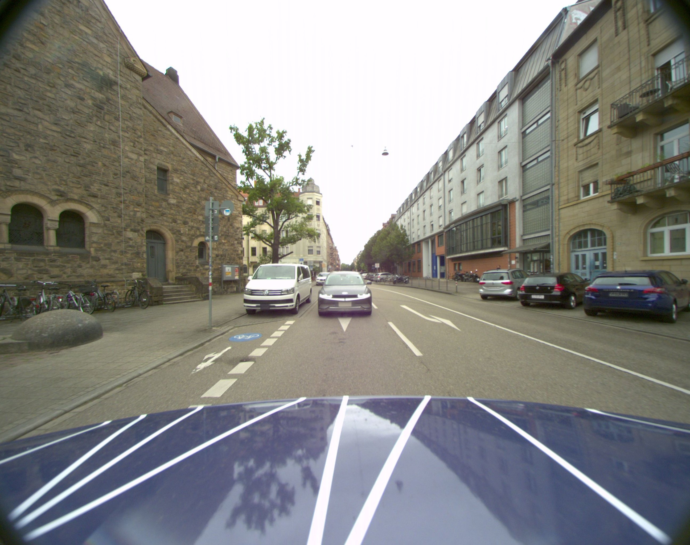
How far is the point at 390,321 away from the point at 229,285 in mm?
12416

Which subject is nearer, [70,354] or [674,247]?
[70,354]

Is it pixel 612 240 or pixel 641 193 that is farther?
pixel 612 240

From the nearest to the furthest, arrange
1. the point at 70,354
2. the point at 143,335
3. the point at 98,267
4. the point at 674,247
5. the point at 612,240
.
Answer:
the point at 70,354
the point at 143,335
the point at 98,267
the point at 674,247
the point at 612,240

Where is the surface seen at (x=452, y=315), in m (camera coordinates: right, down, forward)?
(4.05, 1.54, 9.27)

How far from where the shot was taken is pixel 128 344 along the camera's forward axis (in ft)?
18.6

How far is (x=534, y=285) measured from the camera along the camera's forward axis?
1039 centimetres

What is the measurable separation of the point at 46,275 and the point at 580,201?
25898mm

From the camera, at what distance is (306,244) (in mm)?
51499

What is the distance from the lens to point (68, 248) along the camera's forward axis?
361 inches

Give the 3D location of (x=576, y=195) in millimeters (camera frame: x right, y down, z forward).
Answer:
(14261, -4898, 14997)

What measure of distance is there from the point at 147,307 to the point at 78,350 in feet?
15.8

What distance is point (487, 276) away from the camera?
13523 millimetres

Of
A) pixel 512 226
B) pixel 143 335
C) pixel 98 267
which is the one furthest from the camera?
pixel 512 226

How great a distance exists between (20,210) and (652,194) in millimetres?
23976

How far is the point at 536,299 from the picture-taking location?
9747mm

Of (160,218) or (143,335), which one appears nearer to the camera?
(143,335)

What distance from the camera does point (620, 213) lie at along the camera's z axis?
11835mm

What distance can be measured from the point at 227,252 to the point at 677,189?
2210 centimetres

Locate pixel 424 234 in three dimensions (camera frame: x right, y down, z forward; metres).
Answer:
(14.35, -7.41, 44.19)

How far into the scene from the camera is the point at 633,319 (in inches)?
310

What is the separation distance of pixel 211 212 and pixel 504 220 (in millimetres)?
23096

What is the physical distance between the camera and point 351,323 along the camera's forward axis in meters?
7.79
